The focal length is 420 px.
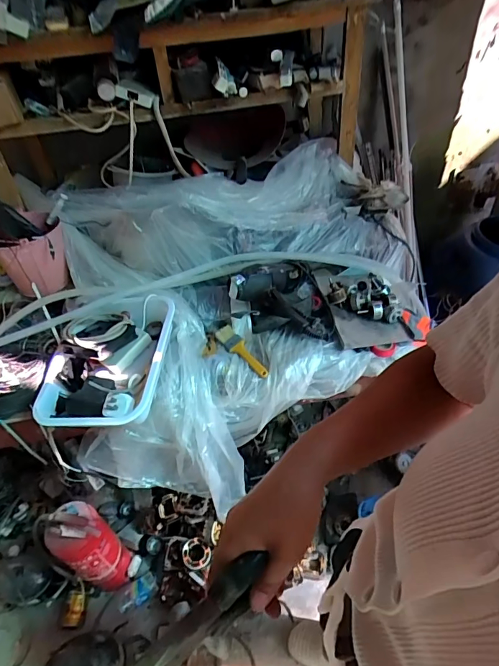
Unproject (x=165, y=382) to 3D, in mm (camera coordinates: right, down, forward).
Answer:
(-177, 105, 886)

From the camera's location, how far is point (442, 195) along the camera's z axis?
1.674m

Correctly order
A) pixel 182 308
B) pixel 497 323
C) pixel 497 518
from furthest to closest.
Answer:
pixel 182 308, pixel 497 323, pixel 497 518

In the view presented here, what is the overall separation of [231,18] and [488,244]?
3.844 ft

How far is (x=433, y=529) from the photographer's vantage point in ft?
0.866

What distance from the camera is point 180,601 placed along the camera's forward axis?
3.916 ft

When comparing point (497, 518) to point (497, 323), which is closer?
point (497, 518)

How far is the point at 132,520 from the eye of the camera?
1365mm

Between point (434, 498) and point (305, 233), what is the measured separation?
884 mm

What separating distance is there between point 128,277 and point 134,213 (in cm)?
17.1

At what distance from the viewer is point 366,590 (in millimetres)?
355

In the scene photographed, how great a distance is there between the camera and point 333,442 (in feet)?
1.201

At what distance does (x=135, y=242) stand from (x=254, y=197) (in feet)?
1.030

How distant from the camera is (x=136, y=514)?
1370 mm

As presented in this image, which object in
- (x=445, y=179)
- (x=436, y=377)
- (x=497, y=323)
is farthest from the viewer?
(x=445, y=179)

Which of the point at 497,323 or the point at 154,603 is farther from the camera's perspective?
the point at 154,603

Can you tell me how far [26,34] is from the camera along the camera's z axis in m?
0.790

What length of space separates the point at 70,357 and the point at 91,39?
636 millimetres

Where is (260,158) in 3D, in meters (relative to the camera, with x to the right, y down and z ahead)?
(0.029, -0.457, 1.102)

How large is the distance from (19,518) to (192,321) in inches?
37.64

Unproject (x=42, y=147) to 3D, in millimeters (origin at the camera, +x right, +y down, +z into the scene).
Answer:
(-590, -526, 1194)

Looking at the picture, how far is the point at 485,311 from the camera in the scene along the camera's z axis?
1.007ft

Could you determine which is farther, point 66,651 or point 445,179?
point 445,179
